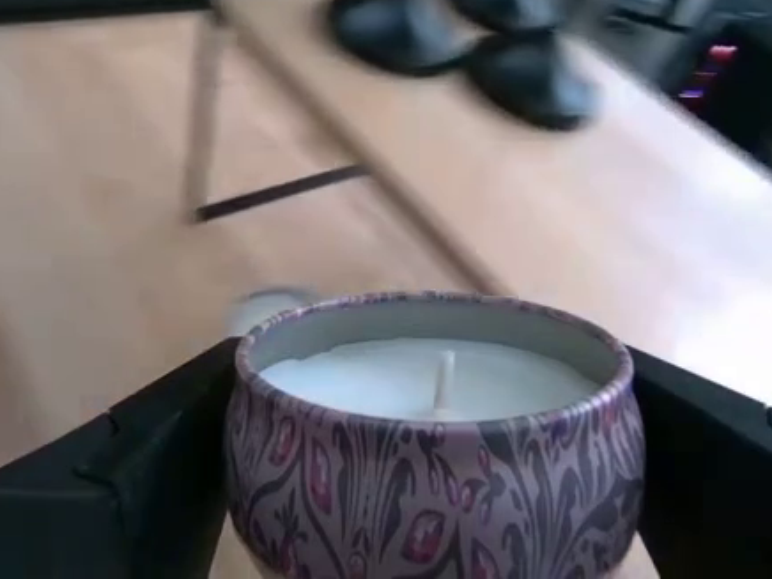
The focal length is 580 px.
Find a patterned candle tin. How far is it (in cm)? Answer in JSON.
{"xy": [429, 429], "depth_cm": 6.2}
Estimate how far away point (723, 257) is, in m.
0.23
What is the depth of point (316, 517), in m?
0.07
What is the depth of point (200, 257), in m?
0.35
